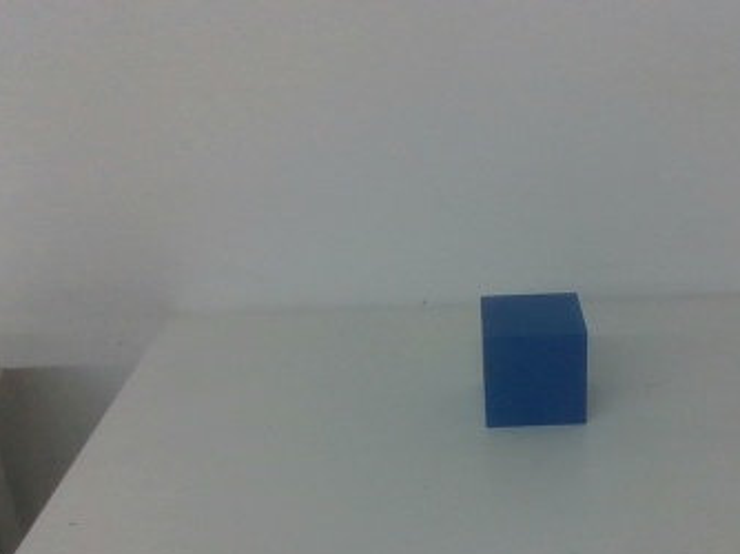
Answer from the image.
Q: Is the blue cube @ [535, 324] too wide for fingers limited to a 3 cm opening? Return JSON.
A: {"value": true}
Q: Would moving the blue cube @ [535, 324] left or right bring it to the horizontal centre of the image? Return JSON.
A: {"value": "left"}
